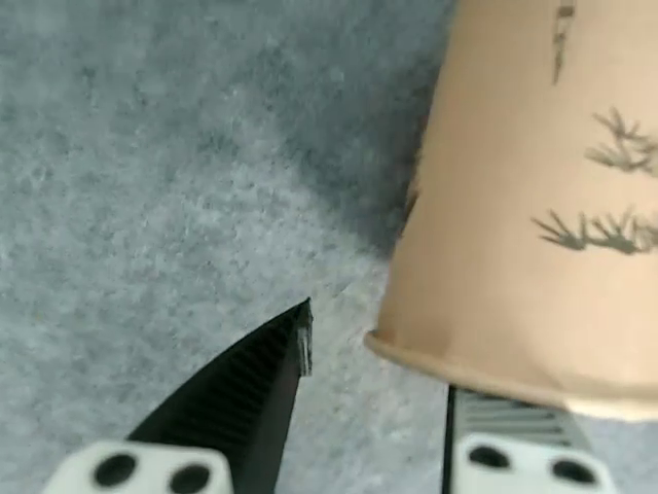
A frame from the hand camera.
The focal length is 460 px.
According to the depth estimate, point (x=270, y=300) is 17.0 cm from the camera.
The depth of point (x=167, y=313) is 17.4 cm.
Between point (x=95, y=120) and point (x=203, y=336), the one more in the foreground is point (x=95, y=120).
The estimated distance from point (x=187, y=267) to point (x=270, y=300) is 3.2 cm.
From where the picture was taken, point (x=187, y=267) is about 16.8 cm away.
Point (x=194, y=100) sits 14.8 cm from the camera.
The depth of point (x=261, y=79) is 14.5 cm.
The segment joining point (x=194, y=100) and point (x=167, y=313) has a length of 7.8 cm.
